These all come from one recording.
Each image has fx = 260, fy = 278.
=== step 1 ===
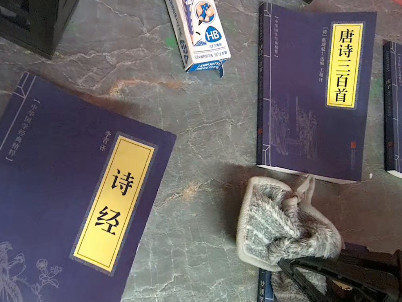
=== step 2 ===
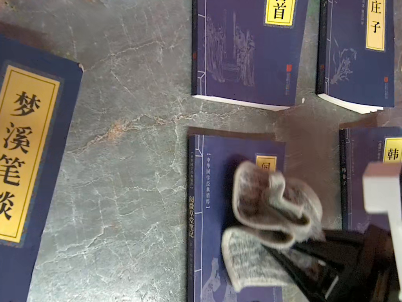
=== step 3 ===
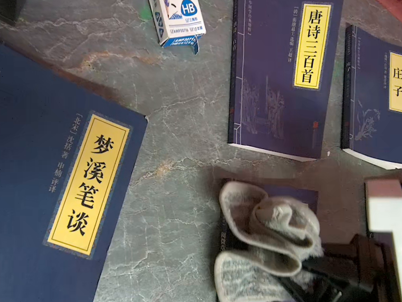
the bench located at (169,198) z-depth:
9.9 inches
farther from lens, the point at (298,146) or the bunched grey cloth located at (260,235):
the point at (298,146)
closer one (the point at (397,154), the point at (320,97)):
the point at (320,97)
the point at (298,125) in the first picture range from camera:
13.3 inches
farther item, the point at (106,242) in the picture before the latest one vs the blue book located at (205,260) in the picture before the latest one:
the blue book located at (205,260) in the picture before the latest one
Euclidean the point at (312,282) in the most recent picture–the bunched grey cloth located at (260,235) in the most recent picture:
3.3 inches
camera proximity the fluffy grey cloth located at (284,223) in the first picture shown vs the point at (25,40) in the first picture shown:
the point at (25,40) in the first picture shown
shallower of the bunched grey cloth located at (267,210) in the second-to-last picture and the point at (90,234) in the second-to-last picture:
the point at (90,234) in the second-to-last picture
